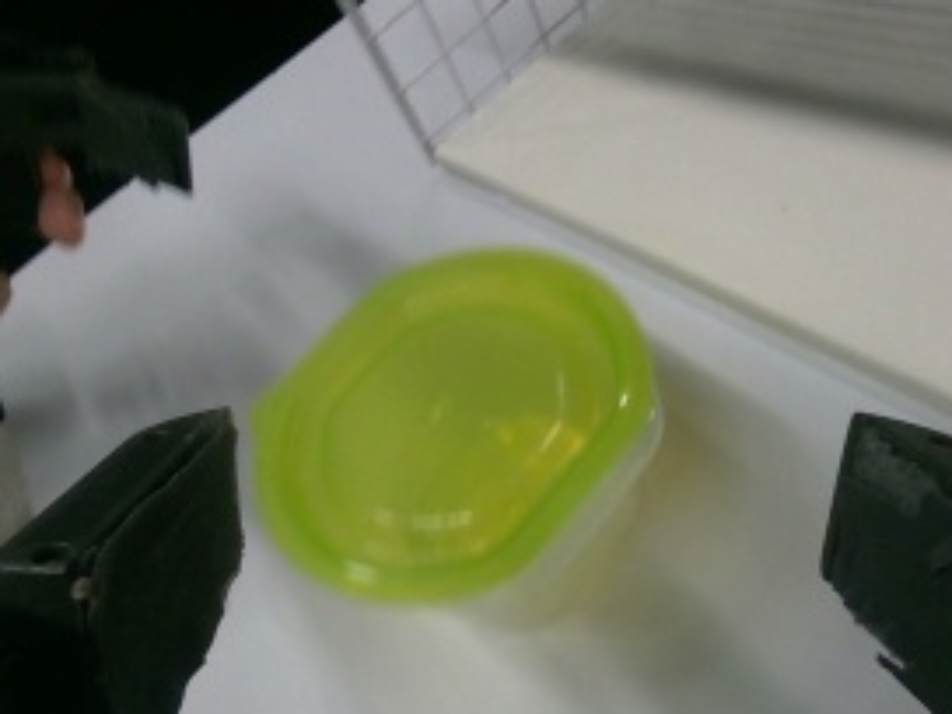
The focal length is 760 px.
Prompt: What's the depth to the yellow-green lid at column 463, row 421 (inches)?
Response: 7.6in.

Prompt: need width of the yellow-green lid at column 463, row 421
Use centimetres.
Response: 10.0cm.

